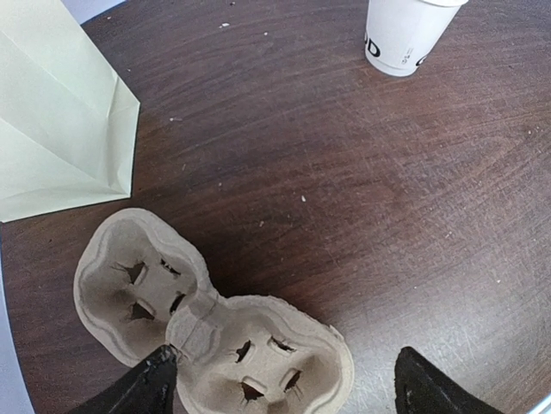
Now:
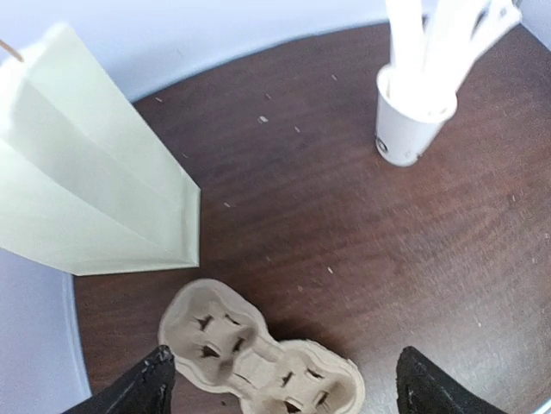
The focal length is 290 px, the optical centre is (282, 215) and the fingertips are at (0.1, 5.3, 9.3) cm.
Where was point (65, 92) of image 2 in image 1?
out of view
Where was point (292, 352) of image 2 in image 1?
[248, 313]
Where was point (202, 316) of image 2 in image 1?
[131, 262]
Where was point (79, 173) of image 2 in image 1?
out of view
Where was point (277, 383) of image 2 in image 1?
[230, 357]
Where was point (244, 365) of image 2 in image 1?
[178, 330]
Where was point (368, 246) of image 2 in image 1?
[355, 169]
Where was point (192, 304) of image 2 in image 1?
[113, 243]
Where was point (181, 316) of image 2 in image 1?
[99, 262]
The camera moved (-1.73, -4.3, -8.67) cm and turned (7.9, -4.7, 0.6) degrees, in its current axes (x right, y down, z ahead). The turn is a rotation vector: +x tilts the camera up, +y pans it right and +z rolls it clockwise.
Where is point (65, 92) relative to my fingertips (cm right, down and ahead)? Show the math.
In image 1: out of view, so can't triangulate
Depth by eye: about 14.2 cm
Right of the camera: about -14.3 cm
Down from the camera: about -8.1 cm
Offset = (right, down, depth) - fingertips = (-14.3, -8.1, 14.2) - (0.1, 5.3, 9.3) = (-14.4, -13.4, 4.9) cm
Between the fingers? no
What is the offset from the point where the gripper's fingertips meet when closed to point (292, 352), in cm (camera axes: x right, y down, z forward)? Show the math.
In image 1: (248, 313)
Lens distortion: too large to triangulate
Depth by eye: about 26.1 cm
Right of the camera: about 0.9 cm
Down from the camera: about 13.3 cm
Offset = (right, down, depth) - fingertips = (0.9, 13.3, 26.1) - (0.1, 5.3, 9.3) = (0.8, 8.0, 16.8) cm
Between the fingers? no
